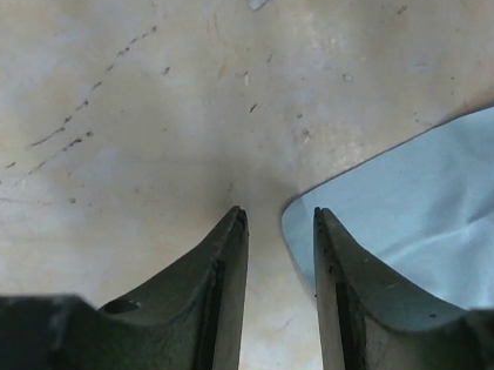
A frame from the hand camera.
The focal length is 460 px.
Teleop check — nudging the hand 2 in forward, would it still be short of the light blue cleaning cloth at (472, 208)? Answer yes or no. no
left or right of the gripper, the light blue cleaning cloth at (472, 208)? Right, judging by the image.
